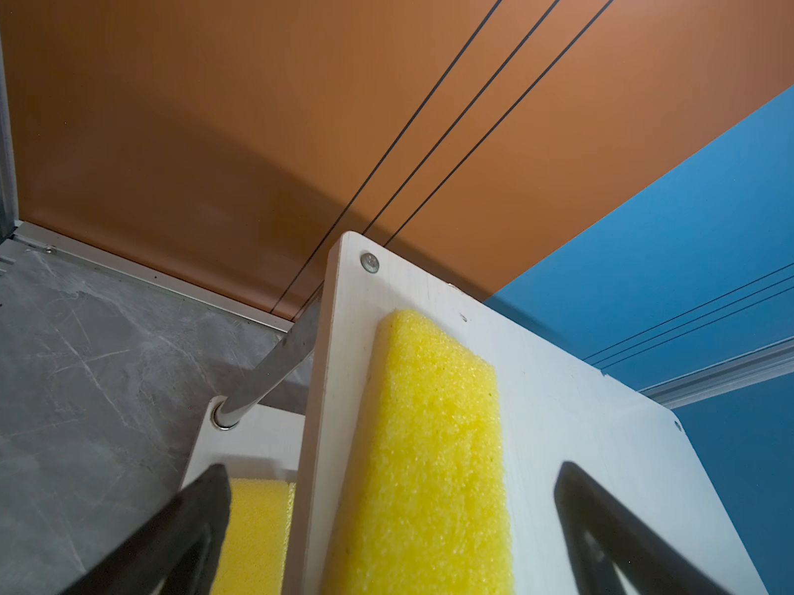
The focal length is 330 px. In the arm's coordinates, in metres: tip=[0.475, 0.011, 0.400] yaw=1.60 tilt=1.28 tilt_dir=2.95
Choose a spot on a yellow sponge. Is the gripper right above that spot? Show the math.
Yellow sponge: pixel (421, 525)
Spot straight below the gripper: (328, 509)
Gap right in the picture ≈ 0.029 m
Gap up in the picture ≈ -0.004 m
Picture right, in the arm's axes = (cos(yaw), sin(yaw)) = (cos(1.60), sin(1.60)) = (-0.029, 1.000)
Picture up, in the arm's axes = (-sin(yaw), cos(yaw)) = (-1.000, -0.029)
Move = gap right * picture right + gap up * picture up = 0.029 * (-0.029, 1.000) + (-0.004) * (-1.000, -0.029) = (0.003, 0.029) m
Goal = tip + move = (0.475, 0.011) + (0.003, 0.029) = (0.478, 0.040) m
Distance to move = sqrt(0.003^2 + 0.029^2) = 0.029 m
Lined up (within 0.02 m)? 0.029 >= 0.02, so no
